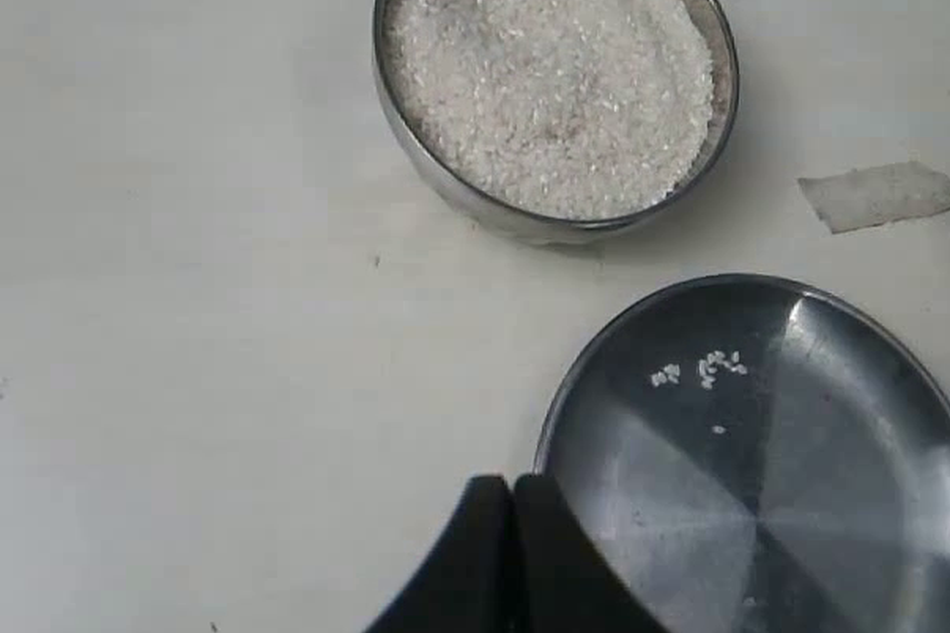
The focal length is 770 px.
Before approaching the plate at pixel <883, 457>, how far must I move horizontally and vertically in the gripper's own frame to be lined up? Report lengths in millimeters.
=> 163 millimeters right / 99 millimeters down
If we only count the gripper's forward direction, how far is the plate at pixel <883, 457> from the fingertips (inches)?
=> around 7.8 inches
